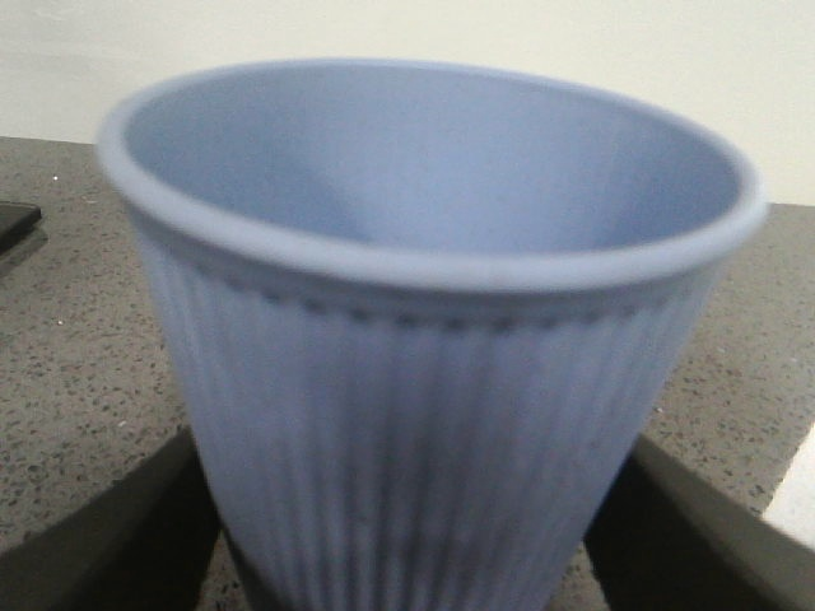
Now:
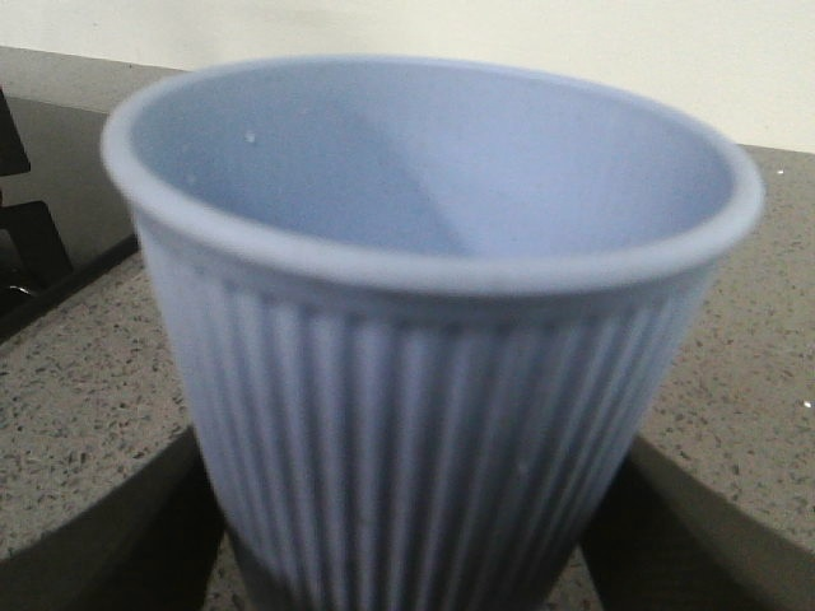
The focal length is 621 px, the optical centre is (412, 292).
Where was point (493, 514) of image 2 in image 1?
on the gripper
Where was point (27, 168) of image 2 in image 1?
out of view
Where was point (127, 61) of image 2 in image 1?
out of view
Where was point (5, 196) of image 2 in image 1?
out of view
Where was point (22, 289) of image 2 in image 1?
out of view
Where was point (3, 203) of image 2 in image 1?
out of view
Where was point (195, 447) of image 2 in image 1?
on the gripper
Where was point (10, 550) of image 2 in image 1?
out of view
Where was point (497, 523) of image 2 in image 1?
on the gripper
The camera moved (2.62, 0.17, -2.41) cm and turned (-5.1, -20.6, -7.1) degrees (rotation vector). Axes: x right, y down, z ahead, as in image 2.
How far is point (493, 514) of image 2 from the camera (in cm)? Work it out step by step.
Same point in image 1: it moves with the camera, so can't triangulate
Depth by eye ≈ 7.0 cm
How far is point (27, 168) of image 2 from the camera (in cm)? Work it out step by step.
Same point in image 1: out of view, so can't triangulate
Depth by eye ≈ 30.1 cm
